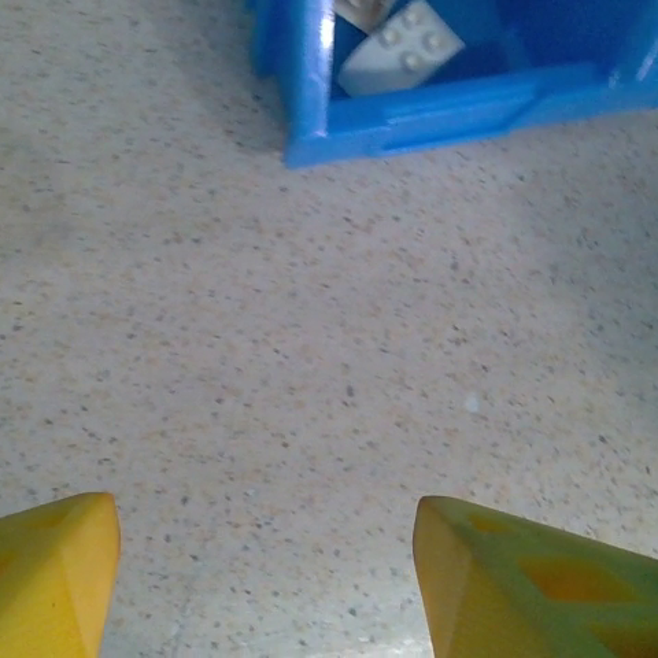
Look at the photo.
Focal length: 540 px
Prompt: in gripper-cam coordinates, is the white lego at column 414, row 44 an up move or a down move? Reply in plain English.
Response: The gripper should go up.

Prompt: What's the camera depth reading for the white lego at column 414, row 44, in centimetres? No need to be exact. Reply in plain English.
Response: Looks like 26 cm.

Prompt: Operator question: is the white lego at column 414, row 44 on the right of the gripper? Answer yes or no.
Response: yes

